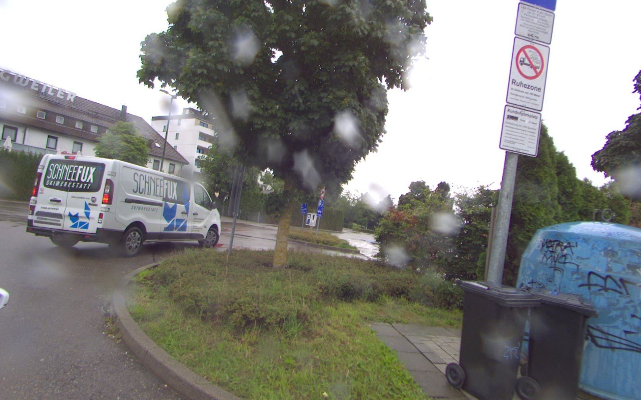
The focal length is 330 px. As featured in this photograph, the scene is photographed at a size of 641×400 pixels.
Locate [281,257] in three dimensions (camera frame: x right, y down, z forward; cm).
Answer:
(-72, 103, 617)

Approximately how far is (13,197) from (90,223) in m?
20.1

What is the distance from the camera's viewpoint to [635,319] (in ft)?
9.35

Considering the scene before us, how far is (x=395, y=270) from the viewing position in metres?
8.33

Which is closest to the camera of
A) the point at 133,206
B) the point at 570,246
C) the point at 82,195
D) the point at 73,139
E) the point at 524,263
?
the point at 570,246

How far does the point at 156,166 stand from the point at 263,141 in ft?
171

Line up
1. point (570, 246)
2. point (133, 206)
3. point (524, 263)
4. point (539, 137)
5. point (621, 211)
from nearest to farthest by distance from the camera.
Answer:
point (570, 246)
point (524, 263)
point (539, 137)
point (621, 211)
point (133, 206)

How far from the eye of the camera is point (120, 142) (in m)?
25.6

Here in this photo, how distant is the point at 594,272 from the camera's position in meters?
3.06

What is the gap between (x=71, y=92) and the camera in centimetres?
4392

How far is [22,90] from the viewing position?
4008 cm

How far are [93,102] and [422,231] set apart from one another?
178ft

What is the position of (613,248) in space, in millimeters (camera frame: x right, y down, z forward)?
(2711, 433, 3064)

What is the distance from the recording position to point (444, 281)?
6662 mm

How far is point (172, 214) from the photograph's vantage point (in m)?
8.48

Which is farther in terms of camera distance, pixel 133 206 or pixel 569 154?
pixel 133 206

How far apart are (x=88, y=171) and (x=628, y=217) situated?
30.5ft

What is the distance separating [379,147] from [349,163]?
130cm

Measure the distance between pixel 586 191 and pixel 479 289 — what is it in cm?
224

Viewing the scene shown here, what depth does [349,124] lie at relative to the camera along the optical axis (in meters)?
4.41

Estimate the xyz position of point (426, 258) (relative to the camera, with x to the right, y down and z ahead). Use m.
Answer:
(2.66, 1.43, 8.36)

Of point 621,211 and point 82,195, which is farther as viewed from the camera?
point 82,195
